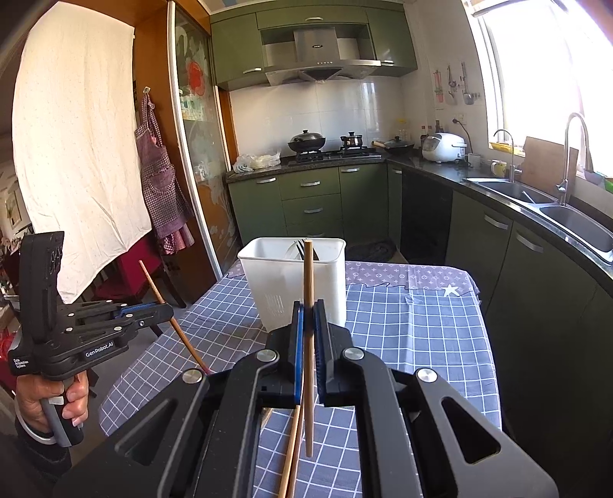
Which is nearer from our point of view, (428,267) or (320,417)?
(320,417)

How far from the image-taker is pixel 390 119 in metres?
2.020

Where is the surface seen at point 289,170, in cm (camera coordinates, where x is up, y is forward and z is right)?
(63.5, 173.8, -11.3)

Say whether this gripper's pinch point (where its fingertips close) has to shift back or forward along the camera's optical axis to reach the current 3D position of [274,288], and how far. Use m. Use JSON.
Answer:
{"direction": "forward", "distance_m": 0.199}

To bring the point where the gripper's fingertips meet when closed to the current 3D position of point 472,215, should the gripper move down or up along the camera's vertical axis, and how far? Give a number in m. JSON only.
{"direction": "up", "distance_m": 0.193}

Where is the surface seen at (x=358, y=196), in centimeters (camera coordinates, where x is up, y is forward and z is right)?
(45.9, 184.7, 43.7)

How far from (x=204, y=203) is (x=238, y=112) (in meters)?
1.211

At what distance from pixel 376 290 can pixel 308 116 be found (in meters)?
2.084

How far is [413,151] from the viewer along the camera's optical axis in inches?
71.79

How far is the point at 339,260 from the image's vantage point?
28.6 cm

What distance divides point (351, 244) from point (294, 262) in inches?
72.10

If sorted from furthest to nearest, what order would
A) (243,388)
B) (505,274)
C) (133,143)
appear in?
(133,143) → (505,274) → (243,388)

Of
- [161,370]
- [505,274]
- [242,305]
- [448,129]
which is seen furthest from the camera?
[448,129]

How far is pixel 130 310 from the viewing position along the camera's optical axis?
0.572 feet

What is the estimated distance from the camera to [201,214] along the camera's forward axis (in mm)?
1283

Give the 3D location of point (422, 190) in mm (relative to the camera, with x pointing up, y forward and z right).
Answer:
(364, 1234, 693)

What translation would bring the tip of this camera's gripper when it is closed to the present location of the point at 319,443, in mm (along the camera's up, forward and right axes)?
(-191, 85, 17)

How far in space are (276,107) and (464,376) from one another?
237.8cm

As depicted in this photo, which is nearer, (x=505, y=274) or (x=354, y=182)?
(x=505, y=274)

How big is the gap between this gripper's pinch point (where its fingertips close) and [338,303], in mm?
192

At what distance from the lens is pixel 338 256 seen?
11.24 inches

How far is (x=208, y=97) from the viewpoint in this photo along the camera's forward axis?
57.22 inches

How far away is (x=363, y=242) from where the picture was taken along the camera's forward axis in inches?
81.33

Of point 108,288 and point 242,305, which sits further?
point 108,288

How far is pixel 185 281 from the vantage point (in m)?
1.559

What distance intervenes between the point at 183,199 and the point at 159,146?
35.7cm

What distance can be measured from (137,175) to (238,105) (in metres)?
1.349
